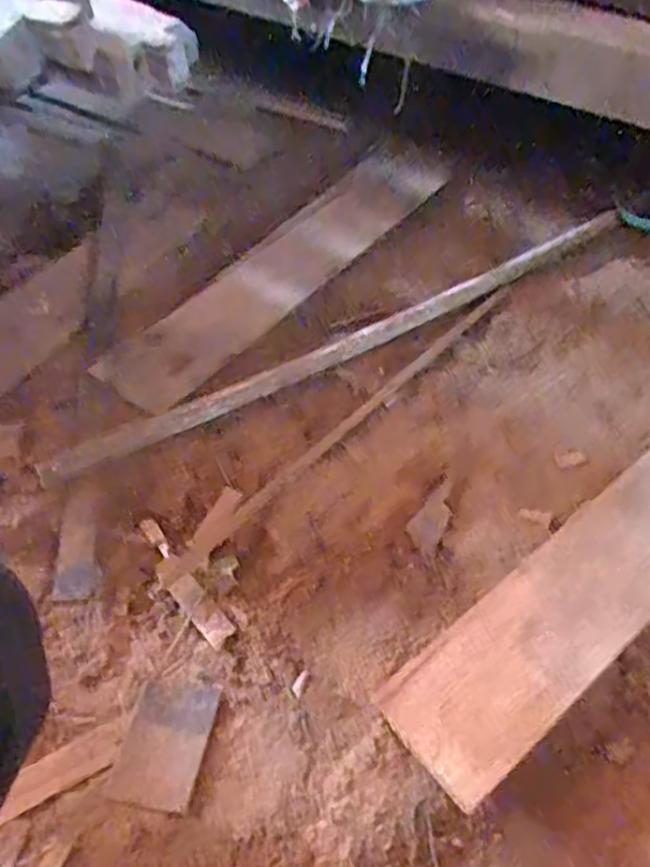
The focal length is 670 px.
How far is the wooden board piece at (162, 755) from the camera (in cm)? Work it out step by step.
Edges: (190, 681), (149, 810)
True span ≈ 11.8 cm
Apparent span = sqrt((190 - 149)^2 + (810 - 681)^2) = 135 px
Depth = focal length * true span / apparent span = 670 * 11.8 / 135 = 58.6 cm
